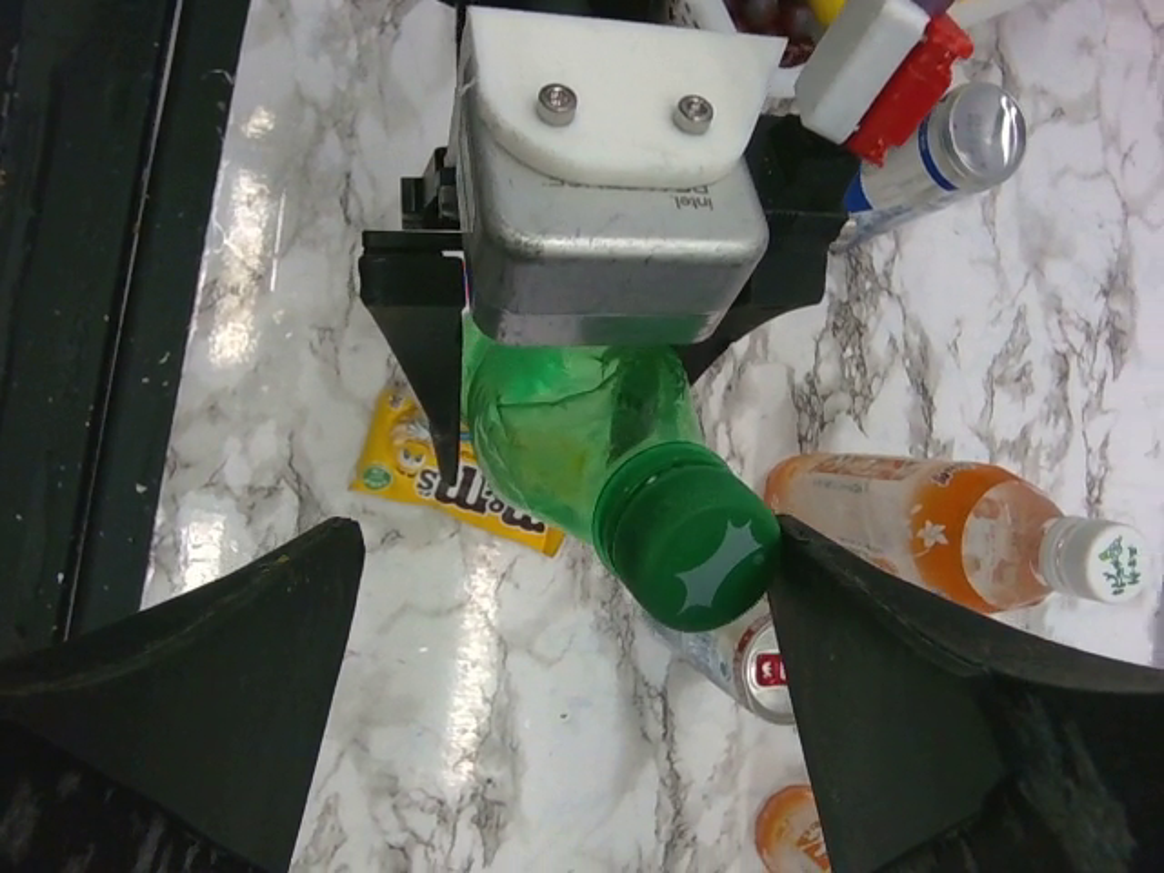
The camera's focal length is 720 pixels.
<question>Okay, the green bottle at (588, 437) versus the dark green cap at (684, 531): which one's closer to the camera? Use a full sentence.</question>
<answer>Of the green bottle at (588, 437) and the dark green cap at (684, 531), the shallower in depth is the dark green cap.</answer>
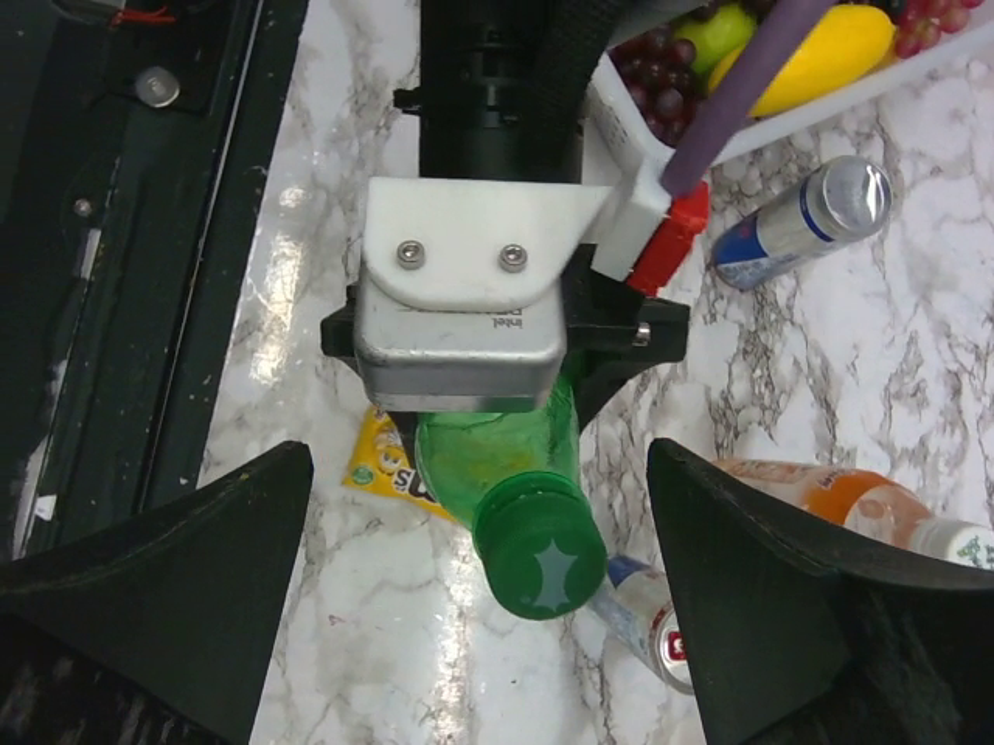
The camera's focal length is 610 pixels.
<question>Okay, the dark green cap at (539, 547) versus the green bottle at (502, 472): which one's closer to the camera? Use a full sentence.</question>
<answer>Of the dark green cap at (539, 547) and the green bottle at (502, 472), the shallower in depth is the dark green cap.</answer>
